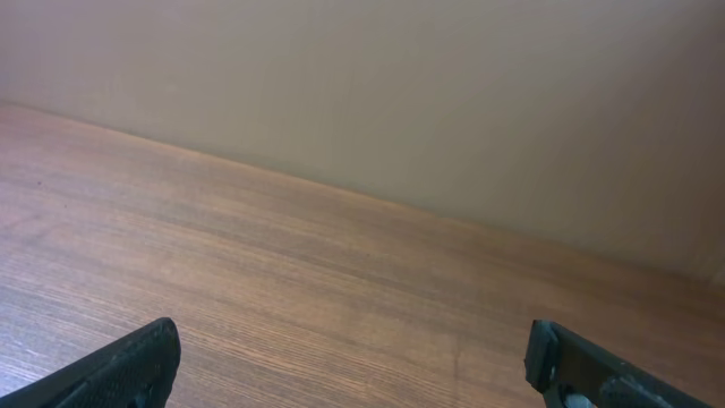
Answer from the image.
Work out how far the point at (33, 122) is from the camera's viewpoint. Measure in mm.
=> 637mm
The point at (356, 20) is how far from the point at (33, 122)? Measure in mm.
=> 588mm
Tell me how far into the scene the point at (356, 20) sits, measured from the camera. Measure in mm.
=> 542mm
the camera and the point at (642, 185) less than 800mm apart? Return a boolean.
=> true
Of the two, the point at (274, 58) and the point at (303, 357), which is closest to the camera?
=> the point at (303, 357)
